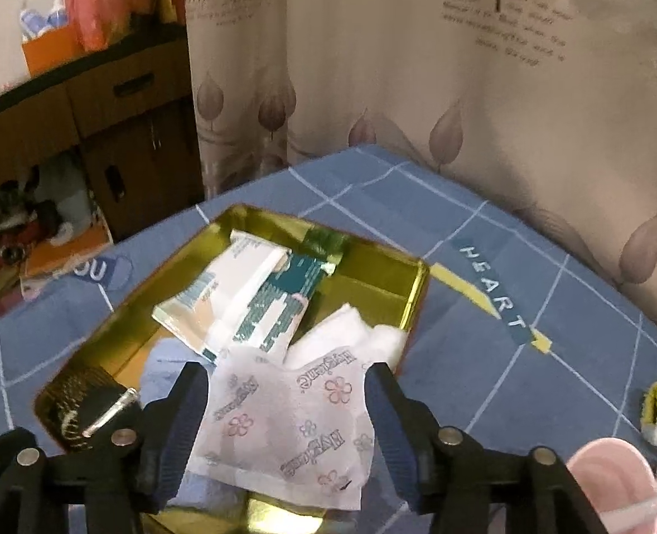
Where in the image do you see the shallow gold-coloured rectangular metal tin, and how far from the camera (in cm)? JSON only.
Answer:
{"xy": [419, 294], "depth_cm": 22.5}

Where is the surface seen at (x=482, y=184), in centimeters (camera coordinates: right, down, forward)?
(19.8, -10.4, 39.8)

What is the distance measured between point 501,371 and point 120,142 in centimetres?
80.5

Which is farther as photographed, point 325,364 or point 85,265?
point 85,265

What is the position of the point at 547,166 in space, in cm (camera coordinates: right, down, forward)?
(25.2, -11.4, 32.0)

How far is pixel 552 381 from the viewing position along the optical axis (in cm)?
22.7

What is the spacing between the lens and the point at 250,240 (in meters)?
0.262

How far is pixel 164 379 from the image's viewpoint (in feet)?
0.586

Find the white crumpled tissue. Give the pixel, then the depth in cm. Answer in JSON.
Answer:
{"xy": [343, 328], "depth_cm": 22.6}

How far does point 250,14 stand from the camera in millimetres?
458

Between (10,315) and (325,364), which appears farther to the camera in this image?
(10,315)

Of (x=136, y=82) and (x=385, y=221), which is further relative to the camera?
(x=136, y=82)

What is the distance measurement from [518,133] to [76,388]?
0.472m

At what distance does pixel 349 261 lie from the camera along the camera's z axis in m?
0.283

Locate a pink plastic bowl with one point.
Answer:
(615,487)

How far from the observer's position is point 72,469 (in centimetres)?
5.2

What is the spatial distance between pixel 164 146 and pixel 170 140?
0.022 m

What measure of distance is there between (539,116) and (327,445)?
374 mm

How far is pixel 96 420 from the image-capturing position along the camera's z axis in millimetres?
154

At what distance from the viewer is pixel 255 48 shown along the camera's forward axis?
1.684 ft
